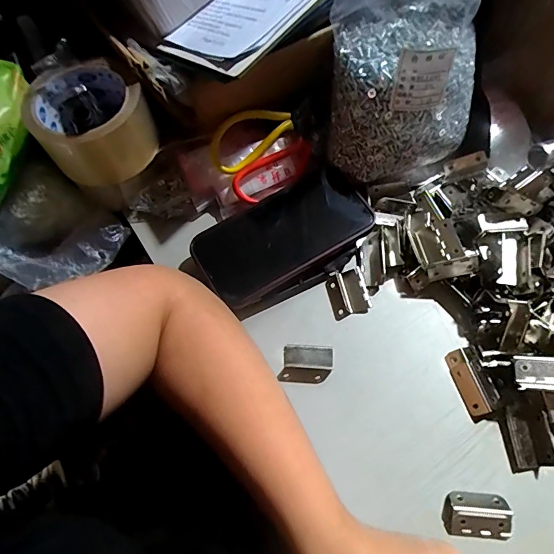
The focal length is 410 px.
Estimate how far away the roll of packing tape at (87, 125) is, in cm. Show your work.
Edge pixels: (24, 123), (154, 123)
True size ≈ 11.3 cm
Apparent size = 154 − 24 = 130 px
Depth = focal length × true size ÷ apparent size = 410 × 11.3 ÷ 130 = 35.6 cm
